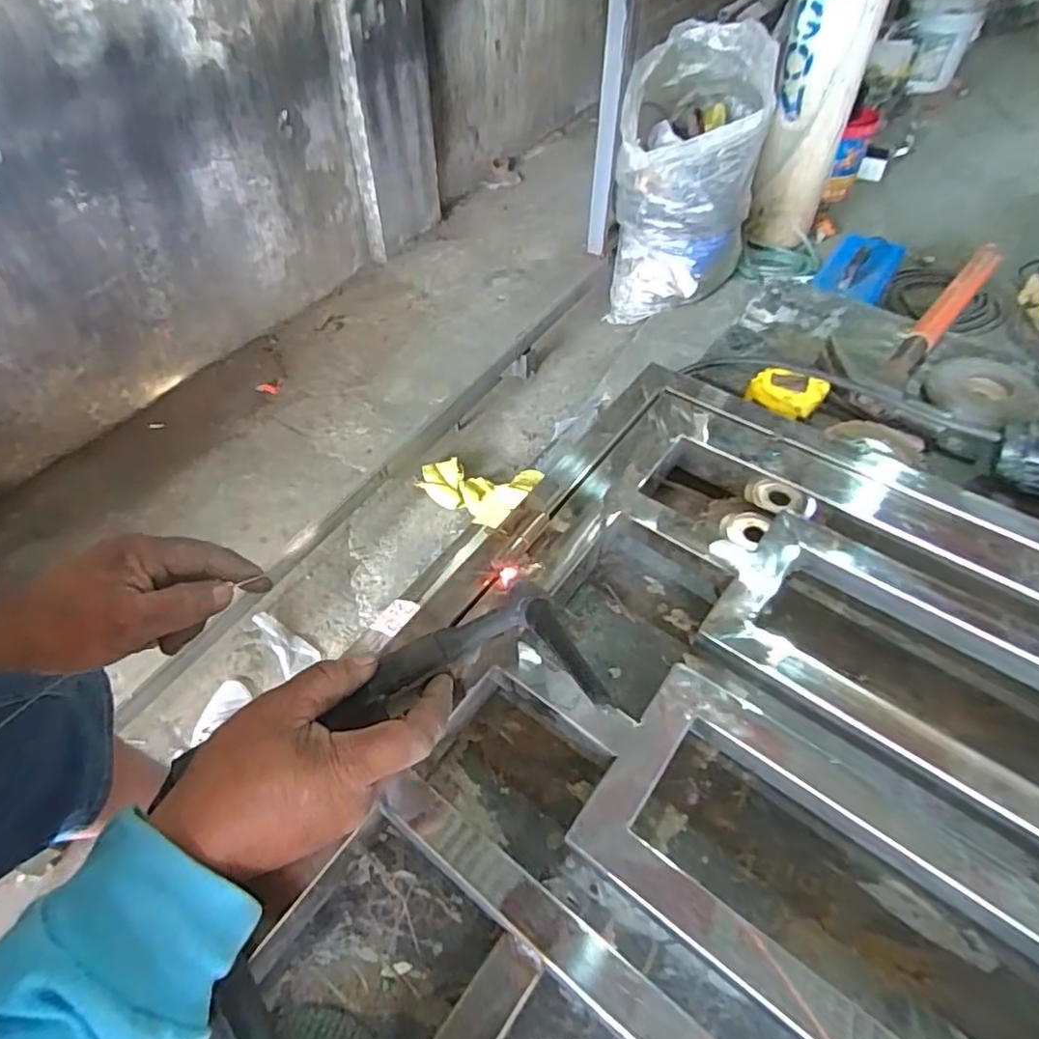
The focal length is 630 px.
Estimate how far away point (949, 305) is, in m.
0.643
